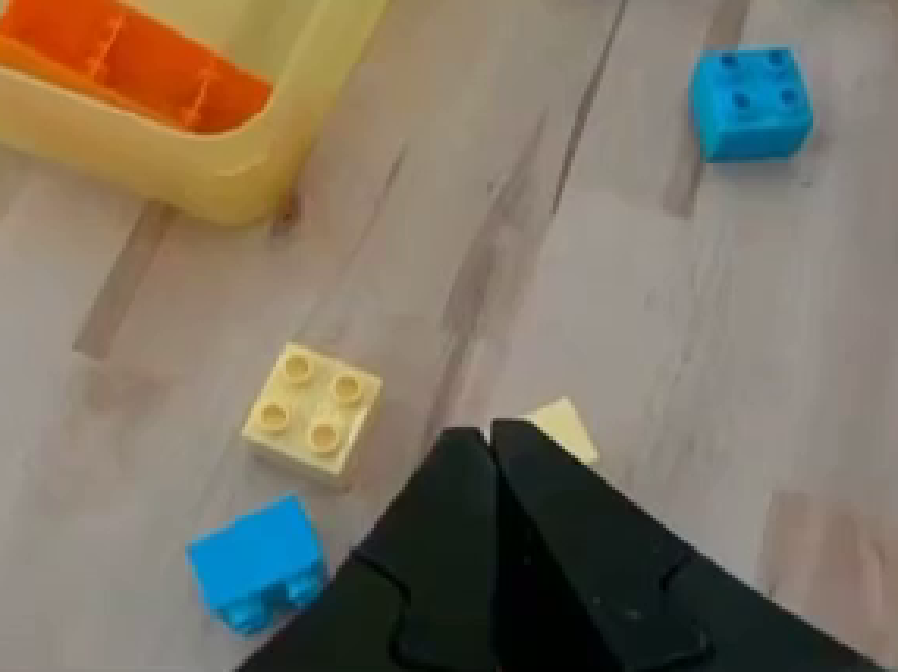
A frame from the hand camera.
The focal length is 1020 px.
Reading this photo right to left, which comes first, the blue block seen at column 751, row 105 or the small yellow block seen at column 312, row 406? The blue block.
In pixel coordinates with the origin at the top-left and y increasing downward, which has the smaller y value: the orange block seen at column 83, row 42 or the small yellow block seen at column 312, row 406? The orange block.
To bring the blue block seen at column 751, row 105 horizontally closer to the small yellow block seen at column 312, row 406, is moving it leftward in the image the wrong way? No.
Reading the image line by line, starting at the top like a page of text, which of the small yellow block seen at column 312, row 406 or the orange block seen at column 83, row 42 comes earlier? The orange block.
